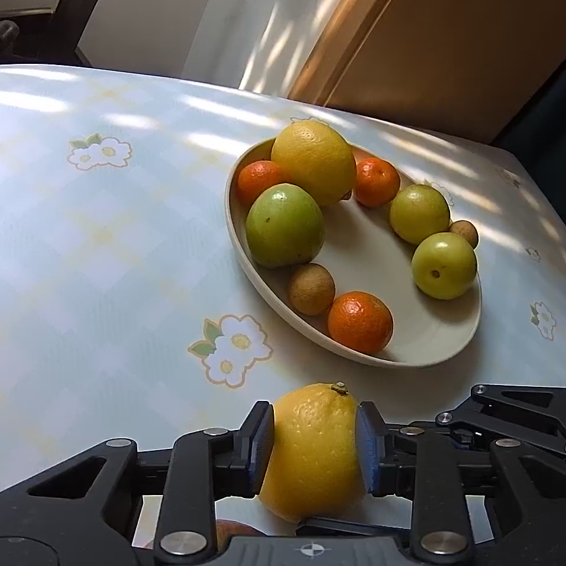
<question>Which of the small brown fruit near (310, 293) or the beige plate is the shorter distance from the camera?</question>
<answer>The small brown fruit</answer>
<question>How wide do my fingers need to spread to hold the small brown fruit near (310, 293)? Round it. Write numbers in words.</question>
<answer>Three centimetres</answer>
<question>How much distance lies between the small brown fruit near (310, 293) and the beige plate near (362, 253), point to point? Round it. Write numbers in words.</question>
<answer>Nine centimetres</answer>
